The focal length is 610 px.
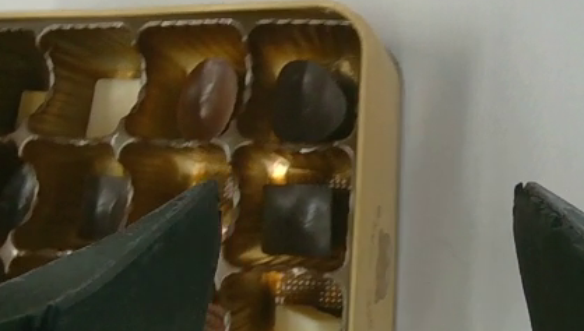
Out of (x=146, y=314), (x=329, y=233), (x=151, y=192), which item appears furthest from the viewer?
(x=151, y=192)

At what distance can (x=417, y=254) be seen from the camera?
0.780 feet

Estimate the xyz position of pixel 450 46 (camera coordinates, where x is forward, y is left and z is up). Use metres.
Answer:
(0.237, -0.065, 0.048)

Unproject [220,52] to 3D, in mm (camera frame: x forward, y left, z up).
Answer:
(231, 26, 43)

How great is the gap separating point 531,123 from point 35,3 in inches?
9.64

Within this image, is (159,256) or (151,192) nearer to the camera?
(159,256)

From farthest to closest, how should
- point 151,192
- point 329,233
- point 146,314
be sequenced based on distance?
point 151,192 → point 329,233 → point 146,314

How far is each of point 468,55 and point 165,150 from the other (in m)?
0.124

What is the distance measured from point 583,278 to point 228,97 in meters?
0.155

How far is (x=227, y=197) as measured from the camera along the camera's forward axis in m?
0.232

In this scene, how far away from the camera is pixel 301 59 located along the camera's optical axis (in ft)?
0.735

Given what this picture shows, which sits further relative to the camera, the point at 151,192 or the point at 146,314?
the point at 151,192

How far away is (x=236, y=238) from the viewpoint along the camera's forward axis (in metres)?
0.219

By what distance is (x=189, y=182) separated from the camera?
241 mm

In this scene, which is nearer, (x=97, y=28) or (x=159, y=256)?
(x=159, y=256)

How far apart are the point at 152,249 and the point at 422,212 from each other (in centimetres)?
15.2

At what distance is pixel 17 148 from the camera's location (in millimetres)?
260

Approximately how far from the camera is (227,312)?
21.7cm

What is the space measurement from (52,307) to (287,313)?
15.2 centimetres

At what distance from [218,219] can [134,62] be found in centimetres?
12.1

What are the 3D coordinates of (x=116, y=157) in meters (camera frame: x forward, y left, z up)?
(0.228, 0.062, 0.003)

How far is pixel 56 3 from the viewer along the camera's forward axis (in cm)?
30.8

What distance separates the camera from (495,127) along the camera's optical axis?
0.753ft
